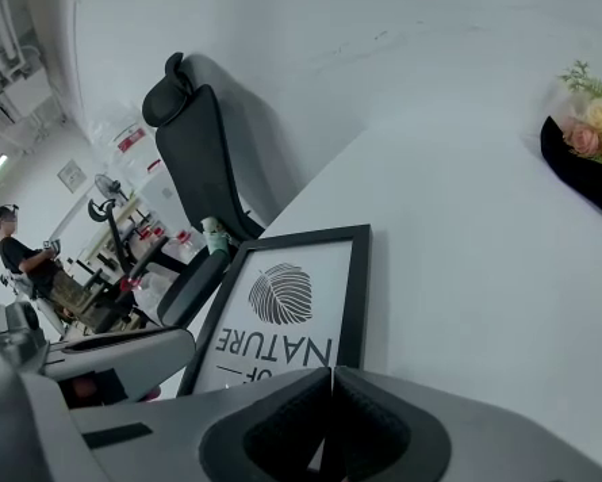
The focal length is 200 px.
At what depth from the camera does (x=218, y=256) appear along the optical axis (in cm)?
55.0

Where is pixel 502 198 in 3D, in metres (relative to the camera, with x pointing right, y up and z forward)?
(0.209, 0.053, 0.156)

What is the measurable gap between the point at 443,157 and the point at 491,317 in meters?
0.233

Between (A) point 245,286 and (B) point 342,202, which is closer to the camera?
(A) point 245,286

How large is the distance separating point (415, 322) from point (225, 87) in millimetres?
767

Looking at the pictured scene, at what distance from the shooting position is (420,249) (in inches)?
6.30

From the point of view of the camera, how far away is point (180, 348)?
0.406 feet

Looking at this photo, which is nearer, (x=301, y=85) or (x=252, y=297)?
(x=252, y=297)

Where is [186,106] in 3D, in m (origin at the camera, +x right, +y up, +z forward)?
(-0.377, 0.436, 0.581)

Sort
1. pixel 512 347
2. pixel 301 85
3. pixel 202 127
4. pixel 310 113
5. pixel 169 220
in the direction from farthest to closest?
pixel 169 220 → pixel 202 127 → pixel 310 113 → pixel 301 85 → pixel 512 347

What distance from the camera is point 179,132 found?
0.682m

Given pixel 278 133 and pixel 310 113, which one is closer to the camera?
pixel 310 113

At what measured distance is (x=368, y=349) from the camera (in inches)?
4.81

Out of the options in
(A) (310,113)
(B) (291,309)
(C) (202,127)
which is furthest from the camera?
(C) (202,127)

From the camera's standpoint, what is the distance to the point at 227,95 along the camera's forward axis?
1.921ft

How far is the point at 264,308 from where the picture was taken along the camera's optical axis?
0.176 meters

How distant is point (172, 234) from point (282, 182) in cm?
99.9

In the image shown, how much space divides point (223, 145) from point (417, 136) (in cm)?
50.5

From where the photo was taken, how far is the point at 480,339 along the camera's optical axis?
3.65 inches

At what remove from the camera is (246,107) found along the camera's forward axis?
58.6cm

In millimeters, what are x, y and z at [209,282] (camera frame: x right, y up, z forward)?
(-233, -99, 497)

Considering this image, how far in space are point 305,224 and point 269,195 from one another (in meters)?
0.672

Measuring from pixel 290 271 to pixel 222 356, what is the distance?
9.8 cm
